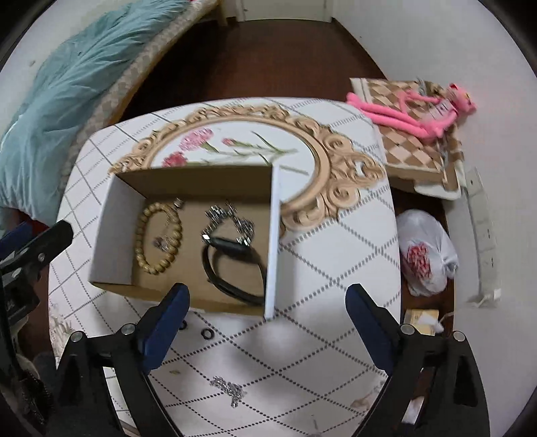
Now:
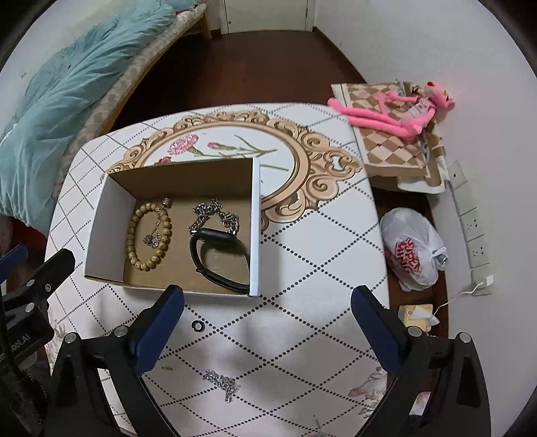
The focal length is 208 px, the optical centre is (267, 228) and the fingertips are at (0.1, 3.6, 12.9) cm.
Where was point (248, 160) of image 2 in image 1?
[267, 166]
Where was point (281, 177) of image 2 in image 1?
[300, 181]
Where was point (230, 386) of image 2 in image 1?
[237, 393]
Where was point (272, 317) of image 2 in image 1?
[284, 329]
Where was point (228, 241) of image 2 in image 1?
[242, 252]
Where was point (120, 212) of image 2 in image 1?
[128, 211]
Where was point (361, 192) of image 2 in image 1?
[383, 203]
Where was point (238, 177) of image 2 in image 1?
[256, 182]
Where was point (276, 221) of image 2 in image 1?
[293, 229]
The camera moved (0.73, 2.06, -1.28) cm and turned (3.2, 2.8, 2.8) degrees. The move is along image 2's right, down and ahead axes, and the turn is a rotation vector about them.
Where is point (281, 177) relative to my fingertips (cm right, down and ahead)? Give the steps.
In image 1: (300, 181)
Lens distortion: small
Without the rotation = (300, 181) rotated by (-3.2, -2.8, -2.8) degrees = (287, 192)
Parallax in y = 192 - 177 = 15 px
Pixels from centre = 192 - 228 = -36 px
Depth = (focal length × move down - pixels from centre × move ahead) / parallax = (208 × 2.06 - (-36) × (-1.28)) / 15 = (428.48 - 46.08) / 15 = 382.4 / 15 = 25.5 cm
Right of the camera ≈ 1.8 cm
Down from the camera ≈ -6.4 cm
From the fingertips = (right, down, depth) - fingertips = (1.8, -6.4, 25.5) - (0.1, 3.6, 12.9) = (1.7, -10.0, 12.6) cm
Between the fingers? no
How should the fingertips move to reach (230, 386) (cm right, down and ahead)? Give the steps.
In image 1: (237, 393)
Lens distortion: too large to triangulate
Depth ≈ 17.3 cm
Right of the camera ≈ -3.9 cm
Down from the camera ≈ 17.0 cm
From the fingertips = (right, down, depth) - fingertips = (-3.9, 17.0, 17.3) - (0.1, 3.6, 12.9) = (-4.0, 13.4, 4.4) cm
Between the fingers? no
